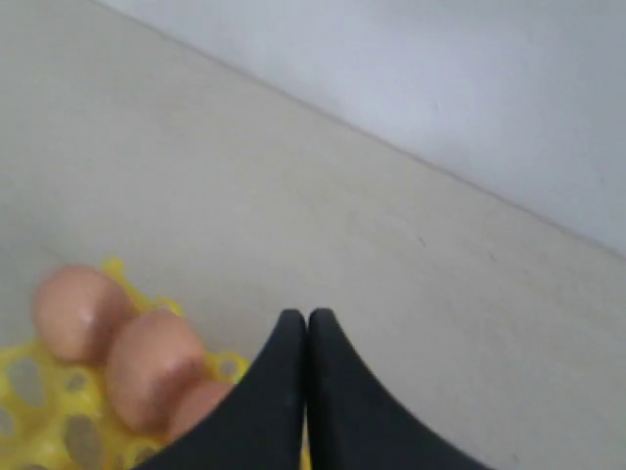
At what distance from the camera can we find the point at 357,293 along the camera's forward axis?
0.31 meters

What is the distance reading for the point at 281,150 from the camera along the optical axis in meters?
0.40

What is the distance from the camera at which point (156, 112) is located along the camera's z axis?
43.8 cm

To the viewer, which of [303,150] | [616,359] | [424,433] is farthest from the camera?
[303,150]

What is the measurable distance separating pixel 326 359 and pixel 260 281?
0.751 ft

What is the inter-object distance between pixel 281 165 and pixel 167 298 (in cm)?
14.1

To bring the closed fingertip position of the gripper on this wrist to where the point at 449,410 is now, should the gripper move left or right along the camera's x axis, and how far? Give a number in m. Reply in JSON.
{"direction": "right", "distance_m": 0.074}

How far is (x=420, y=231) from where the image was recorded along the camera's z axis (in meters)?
0.34

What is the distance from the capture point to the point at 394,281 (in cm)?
31.6

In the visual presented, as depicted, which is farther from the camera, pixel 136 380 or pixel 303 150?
pixel 303 150

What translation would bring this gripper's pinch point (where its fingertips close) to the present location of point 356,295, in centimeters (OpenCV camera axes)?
(2.9, 2.0, 18.9)

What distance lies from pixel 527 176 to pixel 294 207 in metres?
0.17

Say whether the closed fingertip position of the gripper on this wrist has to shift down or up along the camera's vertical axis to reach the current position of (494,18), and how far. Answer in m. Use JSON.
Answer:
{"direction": "up", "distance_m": 0.146}

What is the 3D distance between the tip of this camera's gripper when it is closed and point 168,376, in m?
0.11

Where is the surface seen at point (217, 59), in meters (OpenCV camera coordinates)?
(-0.093, -0.153, 0.478)

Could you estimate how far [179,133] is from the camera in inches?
16.44

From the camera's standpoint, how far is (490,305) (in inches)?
11.90

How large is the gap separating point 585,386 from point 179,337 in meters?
0.22

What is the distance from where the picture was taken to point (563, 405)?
0.854 ft

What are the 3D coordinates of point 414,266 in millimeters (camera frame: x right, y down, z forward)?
(69, 35, 324)

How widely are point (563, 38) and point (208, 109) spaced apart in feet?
0.95

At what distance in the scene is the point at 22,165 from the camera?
39.0 cm

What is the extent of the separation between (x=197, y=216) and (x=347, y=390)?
29.0 centimetres

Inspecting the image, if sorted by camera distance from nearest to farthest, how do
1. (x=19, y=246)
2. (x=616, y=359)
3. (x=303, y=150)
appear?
(x=616, y=359)
(x=19, y=246)
(x=303, y=150)

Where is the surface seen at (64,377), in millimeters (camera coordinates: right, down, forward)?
(-118, 77, 232)
